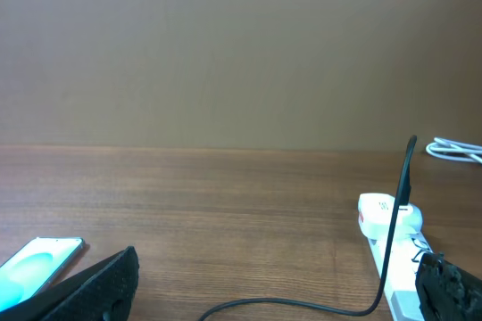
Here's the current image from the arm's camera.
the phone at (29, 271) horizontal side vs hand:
left
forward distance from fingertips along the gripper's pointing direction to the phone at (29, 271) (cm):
16.1
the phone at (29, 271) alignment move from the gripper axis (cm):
27.2 left and 17.0 down
